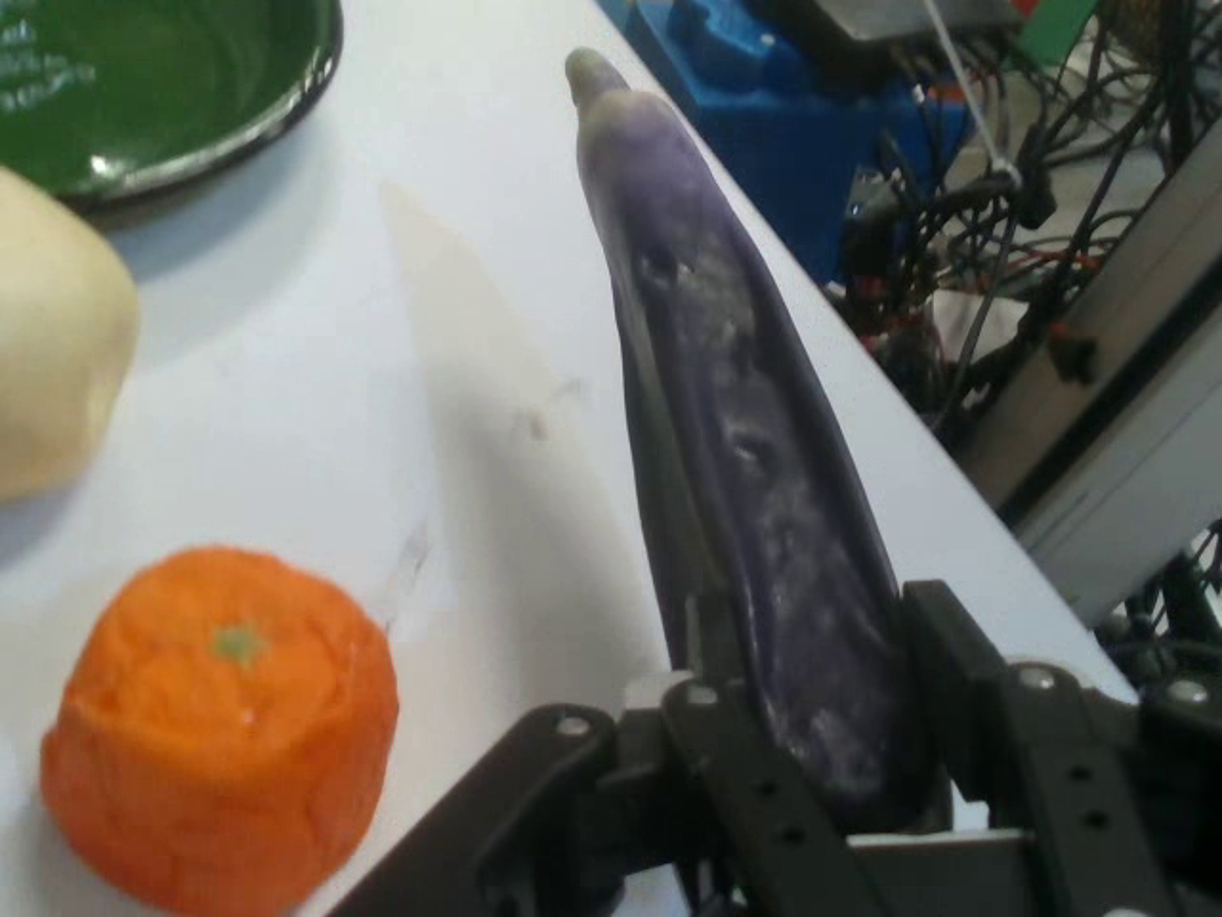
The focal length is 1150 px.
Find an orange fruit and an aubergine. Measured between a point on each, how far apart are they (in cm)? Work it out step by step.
Orange fruit: pixel (218, 740), depth ≈ 18.9 cm
Aubergine: pixel (774, 581), depth ≈ 17.9 cm
Gap in the image plane ≈ 9.3 cm
Depth gap = 18.9 − 17.9 = 1.0 cm
Total distance = √(gap in the image plane² + depth gap²) = √(9.3² + 1.0²) = 9.4 cm
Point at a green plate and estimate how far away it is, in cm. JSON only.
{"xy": [128, 96], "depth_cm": 35.9}
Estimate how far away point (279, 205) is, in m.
0.350
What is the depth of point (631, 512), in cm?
31.0
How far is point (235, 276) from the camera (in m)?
0.326
